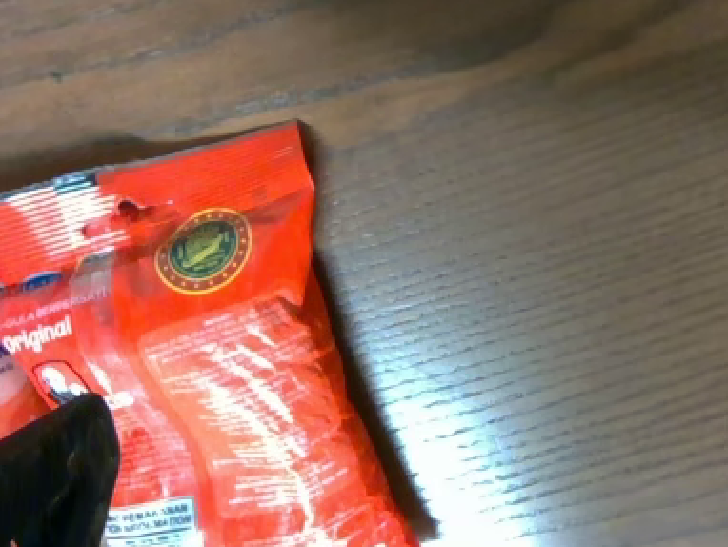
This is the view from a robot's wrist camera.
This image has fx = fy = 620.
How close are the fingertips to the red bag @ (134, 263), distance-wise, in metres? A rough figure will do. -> Estimated at 0.12 metres.
